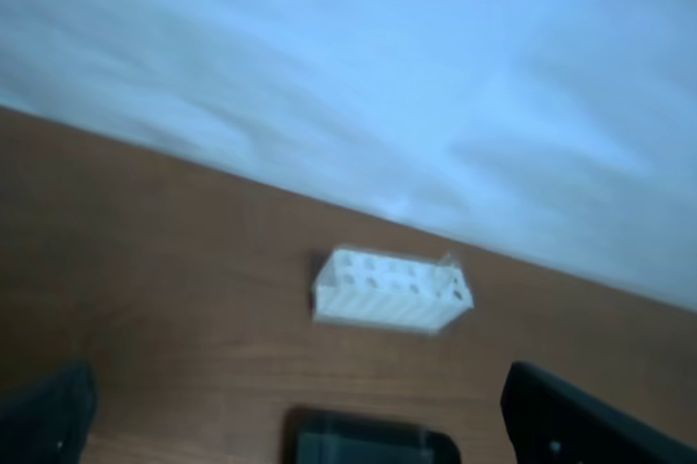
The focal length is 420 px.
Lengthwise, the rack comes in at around 200 mm.
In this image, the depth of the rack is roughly 503 mm.
